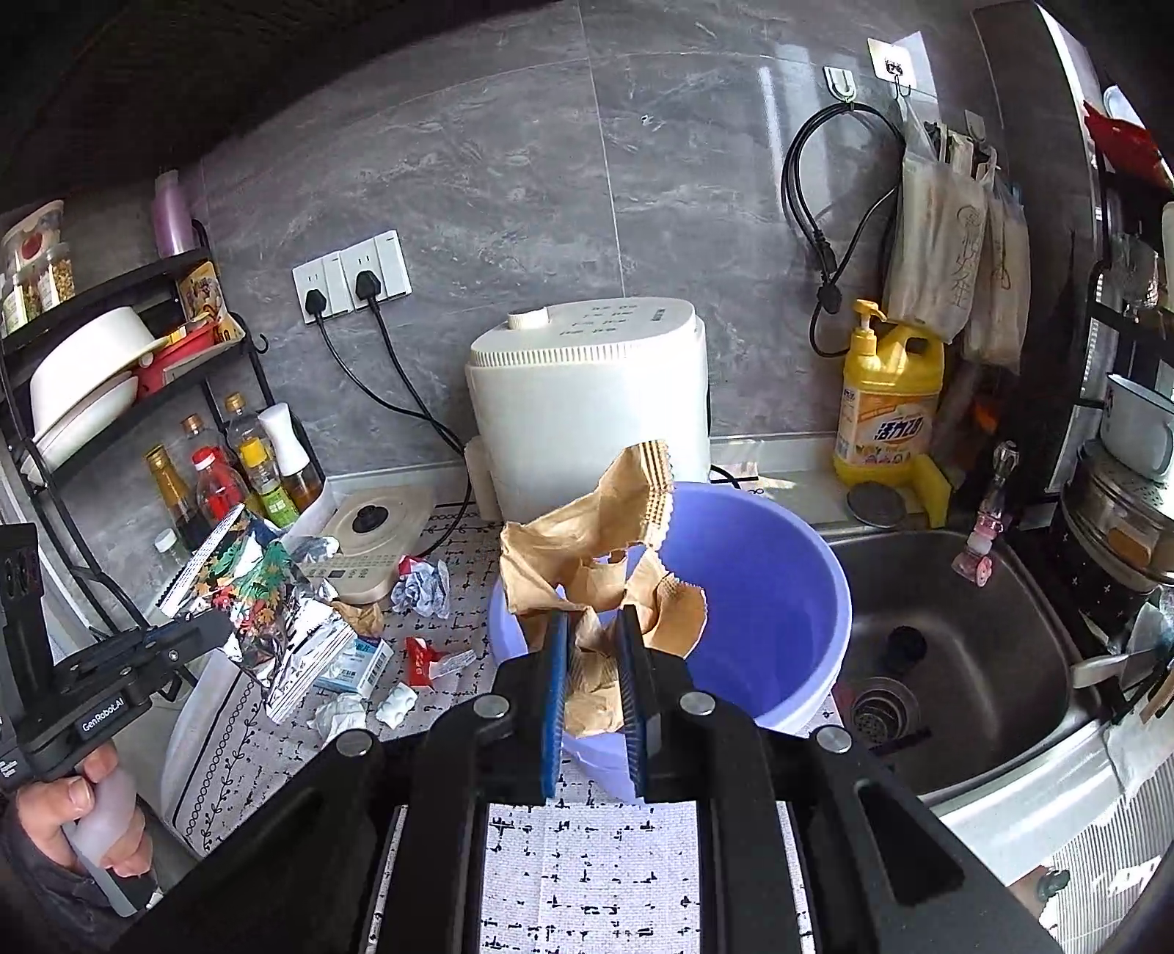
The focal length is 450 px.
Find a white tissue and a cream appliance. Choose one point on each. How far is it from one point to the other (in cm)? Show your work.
White tissue: pixel (344, 713), depth ≈ 33.3 cm
Cream appliance: pixel (577, 382), depth ≈ 31.2 cm
Gap across the image ≈ 34.8 cm
Depth gap = 33.3 − 31.2 = 2.1 cm
Distance = √(gap across the image² + depth gap²) = √(34.8² + 2.1²) = 34.9 cm
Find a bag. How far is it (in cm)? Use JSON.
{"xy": [931, 249], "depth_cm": 33.5}
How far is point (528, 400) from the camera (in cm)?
33.0
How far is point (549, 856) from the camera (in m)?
0.245
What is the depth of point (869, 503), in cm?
48.3
